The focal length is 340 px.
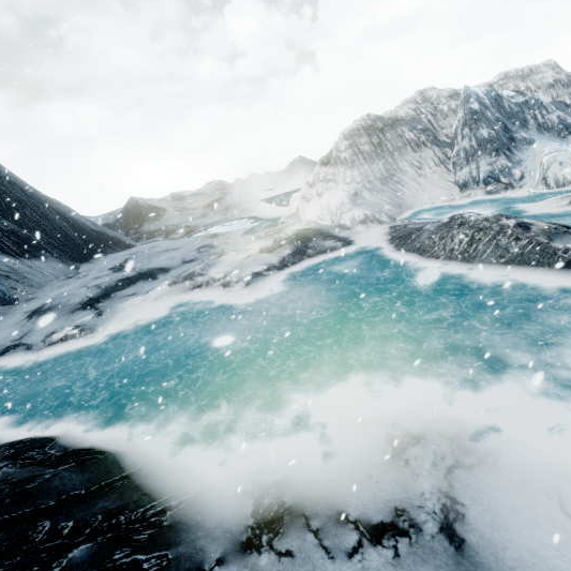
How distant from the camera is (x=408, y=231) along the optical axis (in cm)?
1294

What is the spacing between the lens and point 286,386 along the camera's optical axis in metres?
6.87

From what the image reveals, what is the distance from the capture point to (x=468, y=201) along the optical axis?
1629 centimetres

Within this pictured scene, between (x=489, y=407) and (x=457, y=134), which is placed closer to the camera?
(x=489, y=407)

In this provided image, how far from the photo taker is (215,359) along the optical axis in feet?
28.0

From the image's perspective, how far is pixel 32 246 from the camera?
20.8m

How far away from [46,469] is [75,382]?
168 inches

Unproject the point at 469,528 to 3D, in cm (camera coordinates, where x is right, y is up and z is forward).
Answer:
(184, -243, 366)

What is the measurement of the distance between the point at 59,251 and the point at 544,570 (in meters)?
26.3

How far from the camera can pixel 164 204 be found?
6083 cm

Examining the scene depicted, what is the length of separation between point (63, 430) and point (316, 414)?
16.9ft

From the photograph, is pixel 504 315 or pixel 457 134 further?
pixel 457 134

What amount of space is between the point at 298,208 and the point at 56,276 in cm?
1541

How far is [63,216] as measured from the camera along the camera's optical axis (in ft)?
81.4

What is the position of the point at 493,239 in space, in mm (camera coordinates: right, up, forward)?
(5755, 1303, 9779)

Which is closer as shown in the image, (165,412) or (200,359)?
(165,412)

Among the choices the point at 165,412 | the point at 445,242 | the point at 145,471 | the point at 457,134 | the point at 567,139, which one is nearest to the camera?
the point at 145,471

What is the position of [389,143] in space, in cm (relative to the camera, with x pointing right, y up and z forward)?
(606, 839, 2004)

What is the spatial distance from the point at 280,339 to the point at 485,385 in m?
4.48

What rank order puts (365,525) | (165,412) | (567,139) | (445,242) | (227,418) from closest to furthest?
(365,525) < (227,418) < (165,412) < (445,242) < (567,139)

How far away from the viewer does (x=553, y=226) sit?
9.64 m

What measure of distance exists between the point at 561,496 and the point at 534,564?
0.93 m

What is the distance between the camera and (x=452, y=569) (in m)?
3.33
